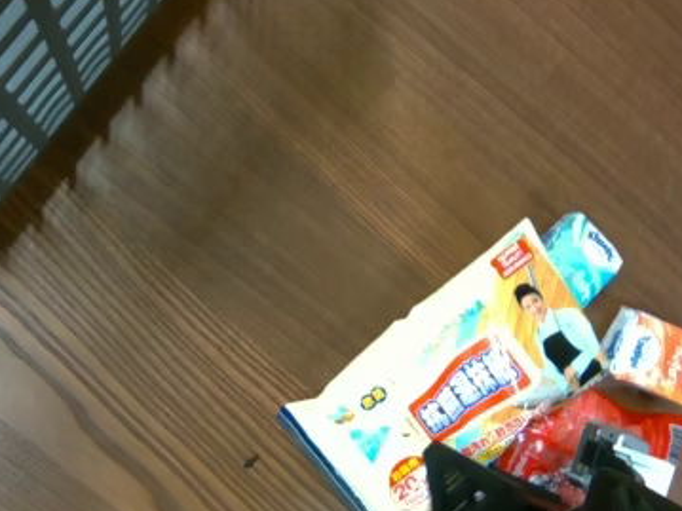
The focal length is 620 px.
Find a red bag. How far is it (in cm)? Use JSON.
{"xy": [542, 453], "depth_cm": 44.1}
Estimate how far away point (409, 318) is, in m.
0.451
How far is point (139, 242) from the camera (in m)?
0.435
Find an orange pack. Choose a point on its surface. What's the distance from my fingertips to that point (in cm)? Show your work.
Where the fingertips would meet: pixel (269, 505), depth ≈ 9.5 cm
Orange pack: pixel (660, 358), depth ≈ 45.1 cm
Forward = object depth − fingertip depth = 45.1 − 9.5 = 35.6 cm
Right of the fingertips ≈ 28.4 cm
Down from the fingertips ≈ 1.9 cm
Distance = √(forward² + right² + down²) = √(35.6² + 28.4² + 1.9²) = 45.6 cm
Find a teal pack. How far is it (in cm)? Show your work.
Position in the image: (584, 255)
Edge pixels: (550, 227), (607, 284)
Size in pixels = √((607 − 550)² + (284 − 227)²) = 81 px
Physical size ≈ 5.7 cm
Distance from the camera = focal length × physical size / size in pixels = 620 × 5.7 / 81 = 43.6 cm
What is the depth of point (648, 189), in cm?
48.4
